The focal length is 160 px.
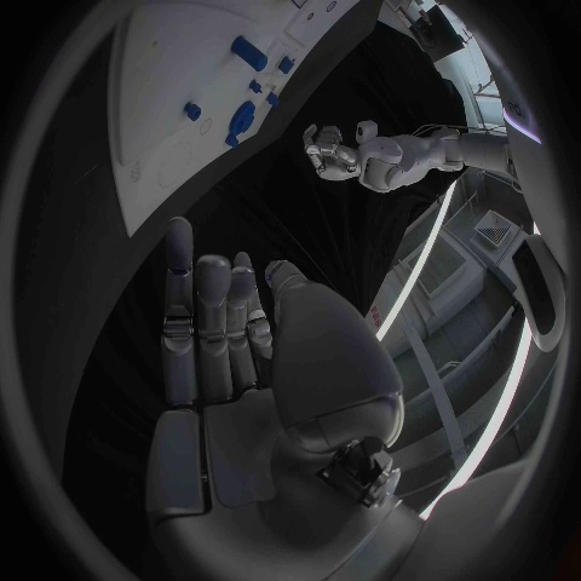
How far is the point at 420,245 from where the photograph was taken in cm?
227.4

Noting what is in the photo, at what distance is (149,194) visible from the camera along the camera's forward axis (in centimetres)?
15.6

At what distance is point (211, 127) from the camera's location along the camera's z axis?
188 millimetres

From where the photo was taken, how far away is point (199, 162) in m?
0.233

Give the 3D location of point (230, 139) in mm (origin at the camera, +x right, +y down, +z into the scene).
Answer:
(-108, -234, 257)

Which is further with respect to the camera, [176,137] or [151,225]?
[151,225]

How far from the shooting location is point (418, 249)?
7.480ft

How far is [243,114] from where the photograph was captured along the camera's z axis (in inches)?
8.65

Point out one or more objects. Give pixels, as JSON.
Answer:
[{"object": "palm", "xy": [241, 447]}]

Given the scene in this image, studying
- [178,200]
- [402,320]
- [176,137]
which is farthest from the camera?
[402,320]

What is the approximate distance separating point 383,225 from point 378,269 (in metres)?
0.340

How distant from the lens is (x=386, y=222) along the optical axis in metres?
1.193

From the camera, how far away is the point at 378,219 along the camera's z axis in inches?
45.55

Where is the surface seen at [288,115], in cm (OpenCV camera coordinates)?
(1.1, -58.0, 53.5)

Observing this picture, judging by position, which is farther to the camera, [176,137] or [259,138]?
[259,138]

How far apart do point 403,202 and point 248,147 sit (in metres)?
1.370

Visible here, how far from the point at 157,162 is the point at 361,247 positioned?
4.325 feet

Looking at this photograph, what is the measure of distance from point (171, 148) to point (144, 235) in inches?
5.45
